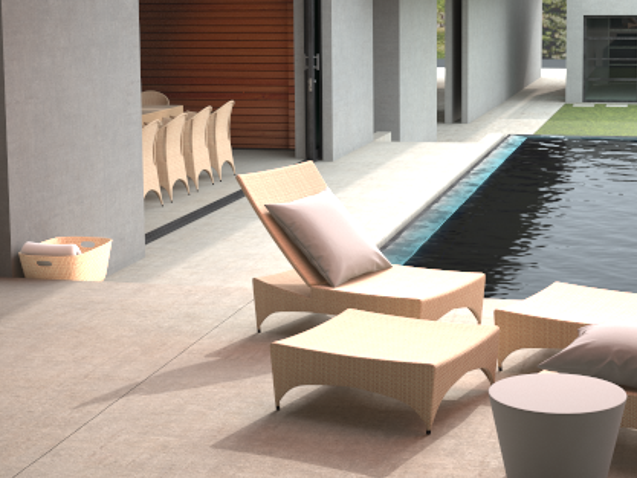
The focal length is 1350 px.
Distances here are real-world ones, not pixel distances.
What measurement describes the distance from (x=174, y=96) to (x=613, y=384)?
17405 millimetres

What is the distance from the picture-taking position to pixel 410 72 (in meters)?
21.1

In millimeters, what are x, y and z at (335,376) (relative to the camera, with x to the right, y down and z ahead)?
(71, 568, 5659)

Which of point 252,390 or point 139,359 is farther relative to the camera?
point 139,359

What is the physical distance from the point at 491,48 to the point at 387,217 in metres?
18.7

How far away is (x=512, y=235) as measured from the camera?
1147 cm

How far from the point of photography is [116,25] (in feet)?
32.8

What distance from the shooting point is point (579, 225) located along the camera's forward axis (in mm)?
11924

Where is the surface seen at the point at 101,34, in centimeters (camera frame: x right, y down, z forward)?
(-157, -148, 973)

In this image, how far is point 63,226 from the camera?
30.4 feet

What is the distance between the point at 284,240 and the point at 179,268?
3.41 m

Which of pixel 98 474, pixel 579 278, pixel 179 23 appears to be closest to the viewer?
pixel 98 474

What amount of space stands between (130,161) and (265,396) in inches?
183

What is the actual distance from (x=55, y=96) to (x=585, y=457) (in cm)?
551

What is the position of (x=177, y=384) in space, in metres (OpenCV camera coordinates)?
(-0.64, 0.66, 6.25)

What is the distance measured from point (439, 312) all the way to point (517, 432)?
2.18m

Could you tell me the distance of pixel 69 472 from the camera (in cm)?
514

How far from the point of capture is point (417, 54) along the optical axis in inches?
853

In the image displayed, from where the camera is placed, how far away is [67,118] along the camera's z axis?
365 inches

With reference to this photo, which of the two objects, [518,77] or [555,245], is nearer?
[555,245]

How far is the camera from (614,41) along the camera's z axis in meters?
32.1

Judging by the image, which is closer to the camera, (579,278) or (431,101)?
(579,278)

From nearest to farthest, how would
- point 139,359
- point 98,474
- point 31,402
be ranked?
point 98,474 → point 31,402 → point 139,359
